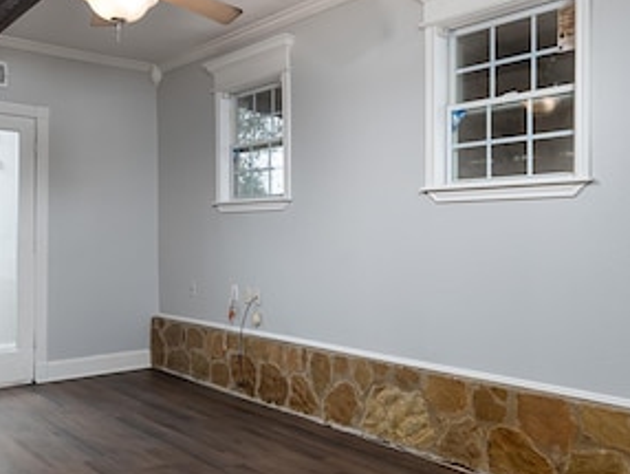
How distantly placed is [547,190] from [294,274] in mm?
1859

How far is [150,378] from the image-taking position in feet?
16.6

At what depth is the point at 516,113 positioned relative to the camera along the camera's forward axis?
2990mm

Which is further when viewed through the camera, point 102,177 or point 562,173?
point 102,177

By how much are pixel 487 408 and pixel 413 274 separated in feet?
2.63

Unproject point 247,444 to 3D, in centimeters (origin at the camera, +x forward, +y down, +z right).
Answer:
(346, 116, -37)

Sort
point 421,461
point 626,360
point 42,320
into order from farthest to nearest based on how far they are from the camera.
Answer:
point 42,320 > point 421,461 > point 626,360

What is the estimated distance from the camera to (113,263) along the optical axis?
5.26 metres

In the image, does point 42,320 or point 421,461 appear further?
point 42,320

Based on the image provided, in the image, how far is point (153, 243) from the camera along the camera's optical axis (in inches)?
215

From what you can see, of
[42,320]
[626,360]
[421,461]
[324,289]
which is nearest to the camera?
[626,360]

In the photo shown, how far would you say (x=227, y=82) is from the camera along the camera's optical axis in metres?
4.66

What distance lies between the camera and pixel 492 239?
2.99 meters

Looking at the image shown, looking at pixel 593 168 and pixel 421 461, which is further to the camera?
pixel 421 461

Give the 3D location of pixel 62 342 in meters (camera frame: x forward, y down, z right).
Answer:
(4.97, 0.85, -2.00)

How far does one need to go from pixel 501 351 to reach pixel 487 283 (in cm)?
33

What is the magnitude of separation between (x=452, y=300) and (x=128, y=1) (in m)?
2.04

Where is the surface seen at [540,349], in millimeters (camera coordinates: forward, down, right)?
(2787, 515, 1036)

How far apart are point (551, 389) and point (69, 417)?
2.91m

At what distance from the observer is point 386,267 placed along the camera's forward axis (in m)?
3.50

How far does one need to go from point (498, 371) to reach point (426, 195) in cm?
97

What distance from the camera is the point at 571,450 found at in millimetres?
2630

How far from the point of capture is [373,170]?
3.56m
